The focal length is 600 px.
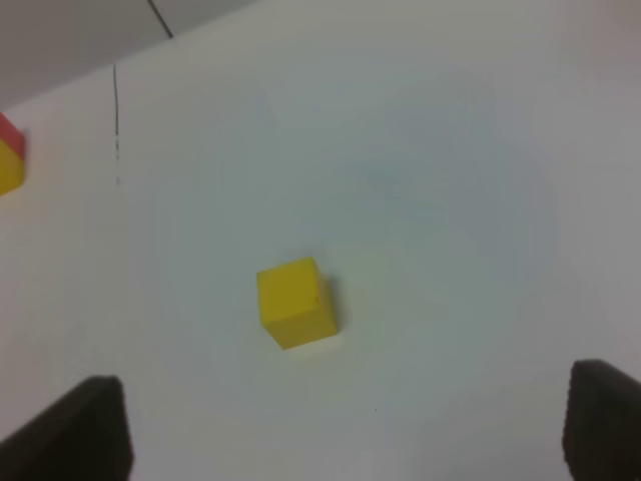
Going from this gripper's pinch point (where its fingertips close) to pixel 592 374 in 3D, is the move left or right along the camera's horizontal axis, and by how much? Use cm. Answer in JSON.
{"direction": "right", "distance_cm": 4.4}

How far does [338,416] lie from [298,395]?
3.1 centimetres

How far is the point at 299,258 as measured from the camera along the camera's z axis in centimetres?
47.0

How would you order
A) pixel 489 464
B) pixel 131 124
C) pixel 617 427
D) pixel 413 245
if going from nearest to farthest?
1. pixel 617 427
2. pixel 489 464
3. pixel 413 245
4. pixel 131 124

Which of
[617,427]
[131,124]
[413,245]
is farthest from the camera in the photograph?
[131,124]

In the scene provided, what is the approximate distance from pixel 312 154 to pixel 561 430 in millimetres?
300

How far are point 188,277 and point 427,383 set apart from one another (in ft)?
0.69

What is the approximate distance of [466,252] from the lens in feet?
1.43

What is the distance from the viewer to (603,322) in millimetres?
380

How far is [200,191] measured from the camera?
0.54 metres

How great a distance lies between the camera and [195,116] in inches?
24.03

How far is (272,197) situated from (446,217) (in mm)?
149

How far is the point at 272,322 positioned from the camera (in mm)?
386

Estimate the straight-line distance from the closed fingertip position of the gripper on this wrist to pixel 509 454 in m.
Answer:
0.27

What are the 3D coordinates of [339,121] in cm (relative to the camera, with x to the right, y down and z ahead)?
(1.9, -11.2, 55.2)

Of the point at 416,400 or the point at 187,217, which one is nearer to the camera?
the point at 416,400

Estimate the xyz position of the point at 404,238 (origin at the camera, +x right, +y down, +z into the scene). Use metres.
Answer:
(0.065, -0.004, 0.456)

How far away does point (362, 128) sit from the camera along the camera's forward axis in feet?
1.77

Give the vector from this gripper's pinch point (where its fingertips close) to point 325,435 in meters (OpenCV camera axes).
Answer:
(0.000, 0.089, 0.261)

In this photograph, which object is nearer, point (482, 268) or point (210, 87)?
point (482, 268)

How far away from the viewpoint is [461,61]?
560 millimetres

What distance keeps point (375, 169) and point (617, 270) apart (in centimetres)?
19.9

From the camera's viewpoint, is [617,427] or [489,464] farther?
[489,464]

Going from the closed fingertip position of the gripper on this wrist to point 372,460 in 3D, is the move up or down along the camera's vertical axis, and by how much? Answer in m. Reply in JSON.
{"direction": "down", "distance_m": 0.099}

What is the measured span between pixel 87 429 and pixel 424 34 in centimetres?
56.8

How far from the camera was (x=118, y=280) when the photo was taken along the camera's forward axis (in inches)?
19.78

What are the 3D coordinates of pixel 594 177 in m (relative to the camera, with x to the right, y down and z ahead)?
(0.202, -0.049, 0.446)
